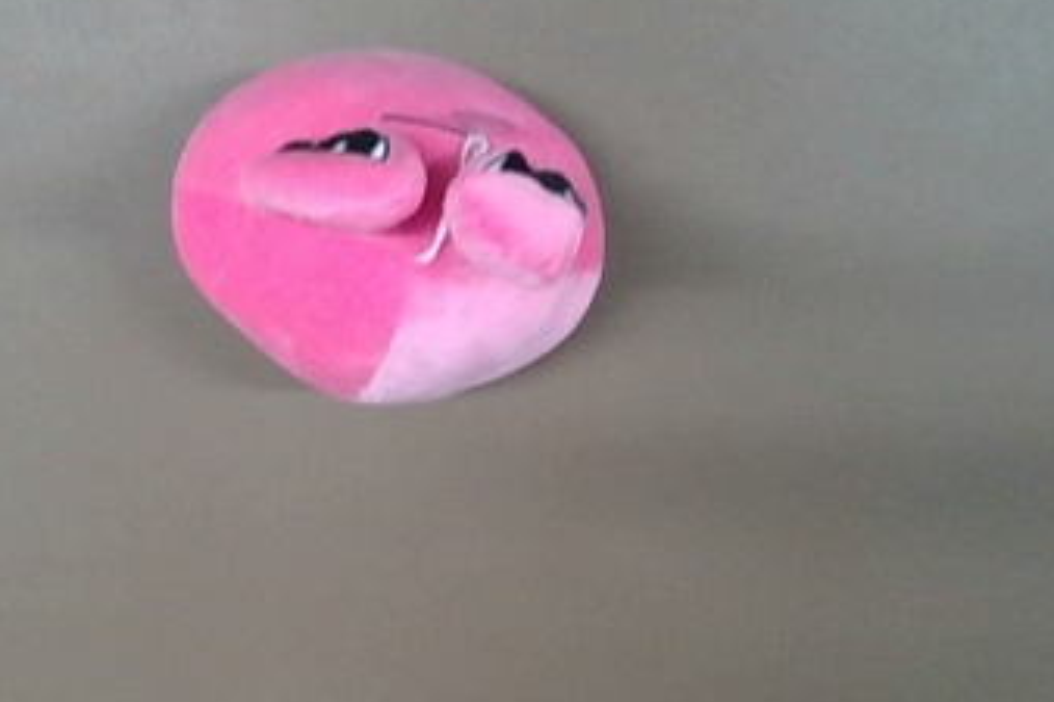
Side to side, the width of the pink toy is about 162mm.
